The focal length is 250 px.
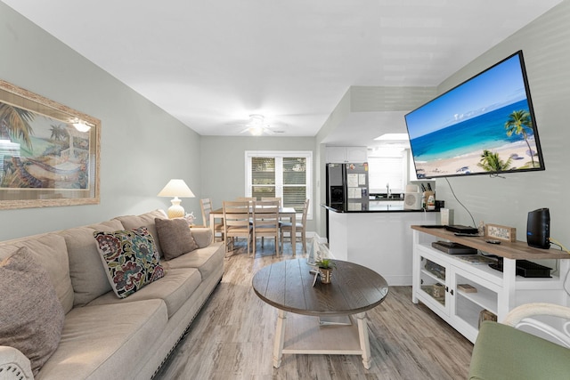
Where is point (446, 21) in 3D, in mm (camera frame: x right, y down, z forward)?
(1170, -1219, 1846)

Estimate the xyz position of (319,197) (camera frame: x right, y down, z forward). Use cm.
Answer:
(73, 15, 543)

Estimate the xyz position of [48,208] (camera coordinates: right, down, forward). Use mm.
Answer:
(-1888, 149, 2035)

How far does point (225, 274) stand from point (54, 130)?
2.48 metres

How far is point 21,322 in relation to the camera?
1.07m

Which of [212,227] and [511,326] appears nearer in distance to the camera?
[511,326]

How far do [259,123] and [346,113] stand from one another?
179 centimetres

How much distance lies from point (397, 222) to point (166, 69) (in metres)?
3.14

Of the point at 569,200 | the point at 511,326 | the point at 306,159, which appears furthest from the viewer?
the point at 306,159

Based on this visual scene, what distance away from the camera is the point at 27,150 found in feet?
6.07

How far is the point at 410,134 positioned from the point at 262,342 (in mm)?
2516

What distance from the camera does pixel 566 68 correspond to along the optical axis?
164 cm

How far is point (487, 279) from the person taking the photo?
1.75m

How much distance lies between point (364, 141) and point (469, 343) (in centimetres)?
376

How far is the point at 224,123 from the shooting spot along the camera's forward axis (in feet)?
15.5

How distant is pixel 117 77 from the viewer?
2.81m

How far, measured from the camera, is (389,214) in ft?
10.4

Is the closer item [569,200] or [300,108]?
[569,200]

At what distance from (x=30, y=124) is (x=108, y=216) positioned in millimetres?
1165

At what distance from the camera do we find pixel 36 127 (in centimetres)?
192

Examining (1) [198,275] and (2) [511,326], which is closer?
(2) [511,326]

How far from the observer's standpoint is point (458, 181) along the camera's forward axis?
2.69 meters

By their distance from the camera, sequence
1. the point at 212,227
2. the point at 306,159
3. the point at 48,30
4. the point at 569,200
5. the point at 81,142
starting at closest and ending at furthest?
1. the point at 569,200
2. the point at 48,30
3. the point at 81,142
4. the point at 212,227
5. the point at 306,159
